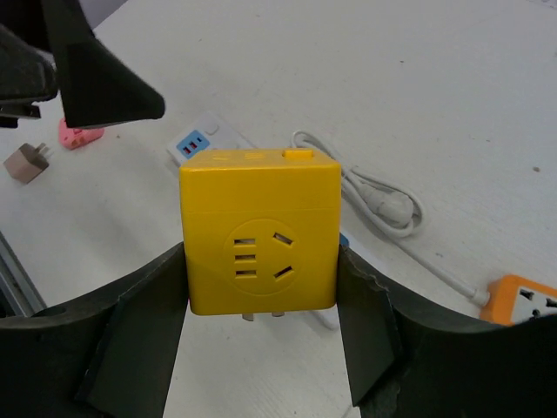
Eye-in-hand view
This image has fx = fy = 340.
Who's farther from the camera here, the yellow cube adapter at x=262, y=208 or the plug at x=28, y=161?
The plug is further.
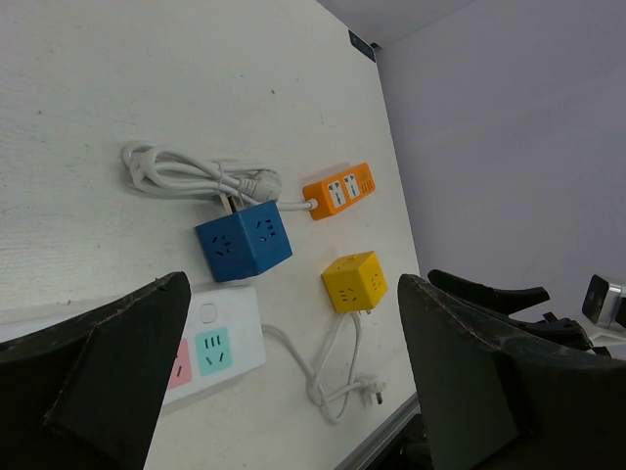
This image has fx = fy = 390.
Who's farther from the camera here, the blue cube plug at x=245, y=244 or the orange power strip at x=335, y=193?
The orange power strip is further.
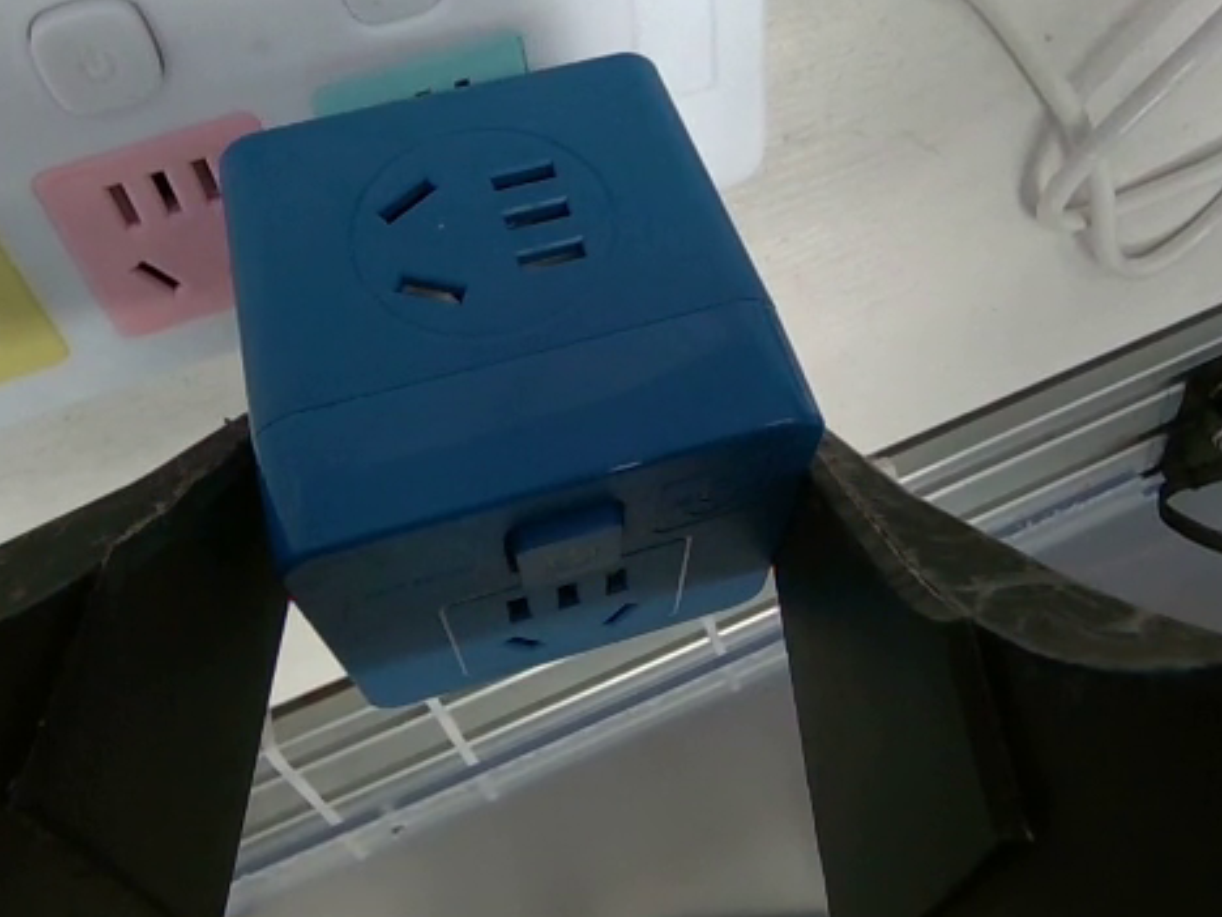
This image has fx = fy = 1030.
Who's farther from the camera here, the blue cube plug at x=533, y=411 or the white power strip at x=63, y=27?
The white power strip is further.
